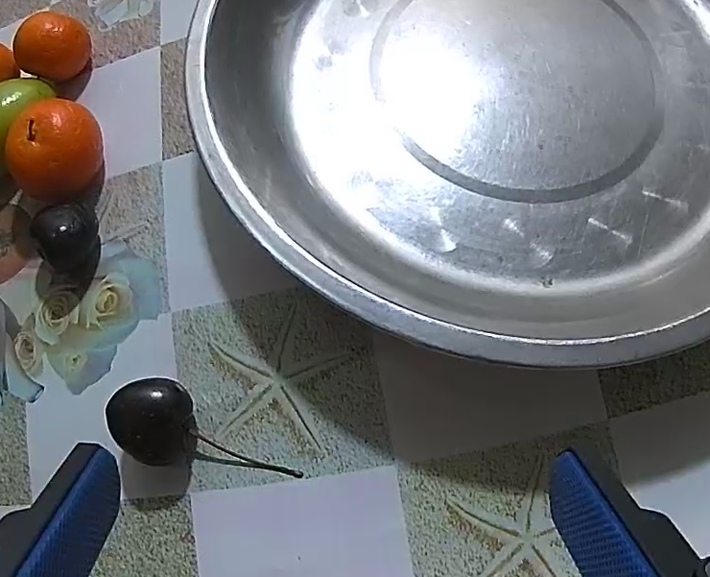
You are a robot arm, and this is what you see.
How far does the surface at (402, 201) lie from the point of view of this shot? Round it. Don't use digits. Twenty centimetres
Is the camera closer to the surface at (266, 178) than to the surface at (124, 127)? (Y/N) Y
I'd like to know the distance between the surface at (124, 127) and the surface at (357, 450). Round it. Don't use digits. Sixteen centimetres
